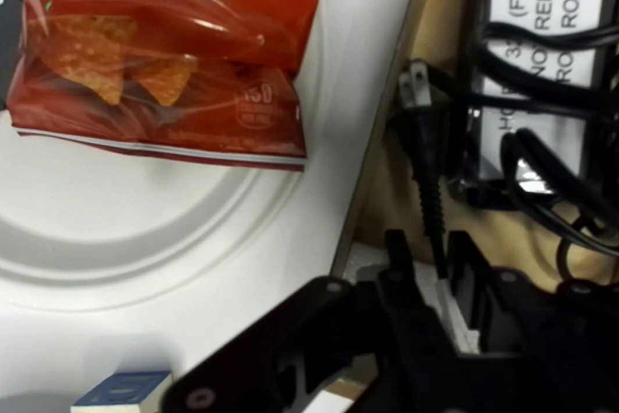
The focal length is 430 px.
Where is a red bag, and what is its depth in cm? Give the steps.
Location: (154, 77)
Opposite edges: (18, 64), (292, 83)
Size in the image = √((292 − 18)² + (83 − 64)²) = 275 px
Physical size ≈ 10.5 cm
Depth = focal length × physical size / size in the image = 430 × 10.5 / 275 = 16.4 cm
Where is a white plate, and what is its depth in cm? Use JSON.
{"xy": [102, 225], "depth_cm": 19.9}
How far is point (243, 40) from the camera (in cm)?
14.6
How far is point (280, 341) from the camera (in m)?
0.097
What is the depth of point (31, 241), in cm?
19.9
